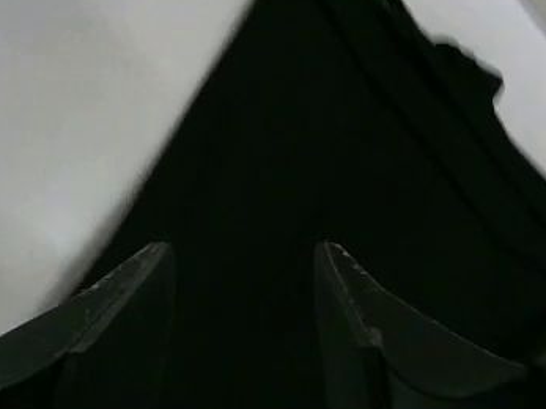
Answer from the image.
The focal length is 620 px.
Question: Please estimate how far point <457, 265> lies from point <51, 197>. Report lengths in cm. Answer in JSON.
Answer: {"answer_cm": 21.8}

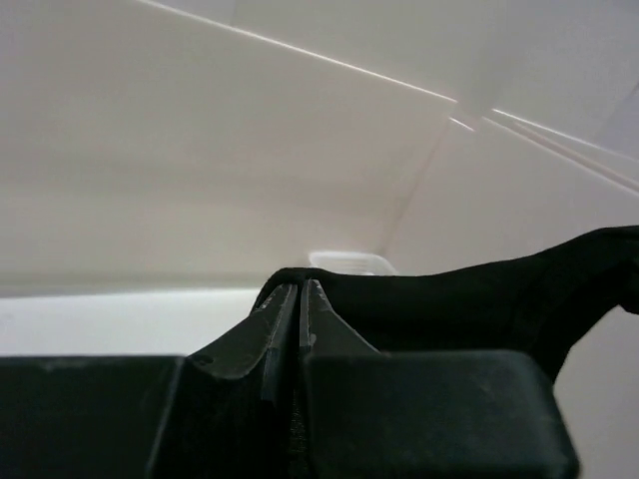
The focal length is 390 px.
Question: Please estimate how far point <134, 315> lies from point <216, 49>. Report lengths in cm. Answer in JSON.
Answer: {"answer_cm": 51.8}

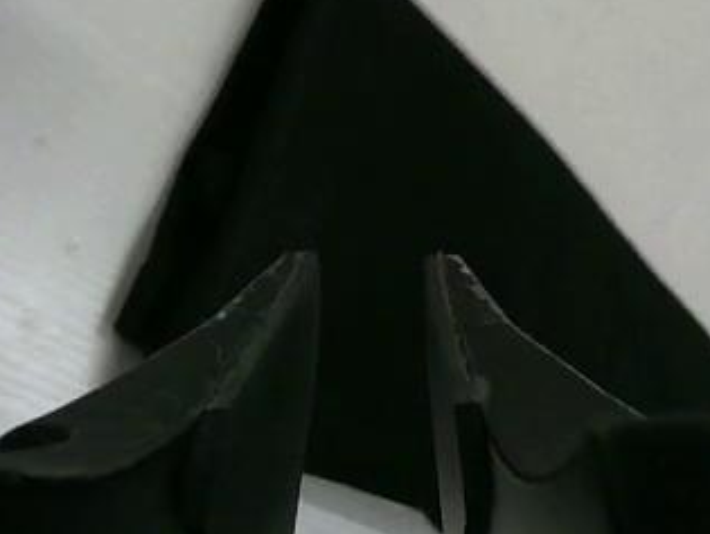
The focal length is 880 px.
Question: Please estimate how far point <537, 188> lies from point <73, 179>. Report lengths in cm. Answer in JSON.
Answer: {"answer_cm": 20.8}

